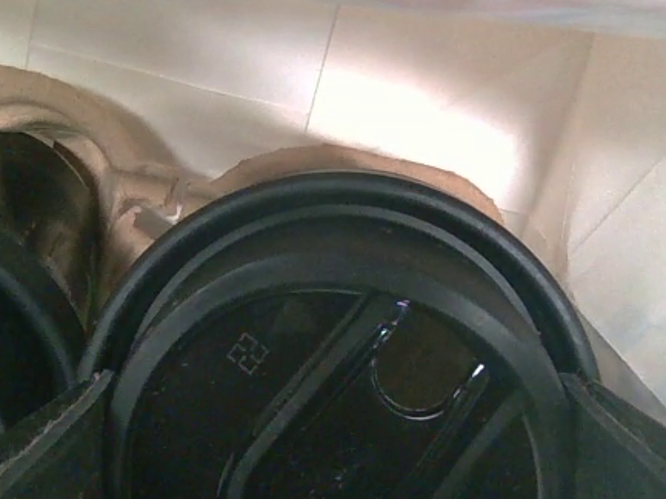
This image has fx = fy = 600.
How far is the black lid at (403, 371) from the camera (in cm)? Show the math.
True size ≈ 8.5 cm
Edges: (85, 371), (594, 371)
Size in pixels = 594 - 85 = 509 px
Depth = focal length * true size / size in pixels = 600 * 8.5 / 509 = 10.0 cm
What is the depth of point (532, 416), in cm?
8.7
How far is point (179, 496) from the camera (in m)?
0.09
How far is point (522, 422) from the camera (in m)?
0.09
